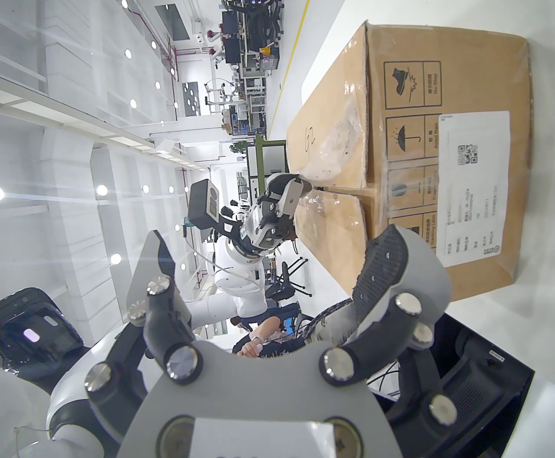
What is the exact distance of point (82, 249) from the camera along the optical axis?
4.217 m

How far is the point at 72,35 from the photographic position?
11.826 feet

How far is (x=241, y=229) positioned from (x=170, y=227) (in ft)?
23.001

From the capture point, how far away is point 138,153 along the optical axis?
19.327ft

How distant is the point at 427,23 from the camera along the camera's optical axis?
23.8 centimetres

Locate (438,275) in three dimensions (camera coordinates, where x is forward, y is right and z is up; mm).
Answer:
(72, 61, -19)

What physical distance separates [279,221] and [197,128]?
7061 millimetres

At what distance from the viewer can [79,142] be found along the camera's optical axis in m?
4.346

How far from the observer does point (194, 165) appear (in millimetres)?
7132

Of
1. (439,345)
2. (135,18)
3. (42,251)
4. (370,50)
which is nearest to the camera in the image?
(370,50)

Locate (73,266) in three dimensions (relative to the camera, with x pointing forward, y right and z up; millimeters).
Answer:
(3992, -3970, -875)

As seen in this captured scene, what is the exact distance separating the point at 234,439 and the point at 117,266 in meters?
6.041

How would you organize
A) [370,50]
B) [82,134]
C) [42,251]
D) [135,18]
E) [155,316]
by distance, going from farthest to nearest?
[135,18] > [82,134] > [42,251] > [370,50] > [155,316]

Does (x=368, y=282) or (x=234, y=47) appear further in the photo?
(x=234, y=47)

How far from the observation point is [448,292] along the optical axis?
0.070m

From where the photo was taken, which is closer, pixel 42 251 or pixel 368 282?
pixel 368 282

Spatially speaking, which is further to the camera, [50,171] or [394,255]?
[50,171]

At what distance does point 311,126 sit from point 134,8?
8.125 metres

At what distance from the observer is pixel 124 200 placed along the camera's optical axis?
5.221m

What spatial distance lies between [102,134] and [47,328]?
5.621 m

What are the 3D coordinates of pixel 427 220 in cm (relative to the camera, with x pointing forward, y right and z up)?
(17.1, 13.6, 0.1)

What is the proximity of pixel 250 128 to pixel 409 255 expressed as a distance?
7.019 metres

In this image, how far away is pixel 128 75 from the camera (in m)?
5.063
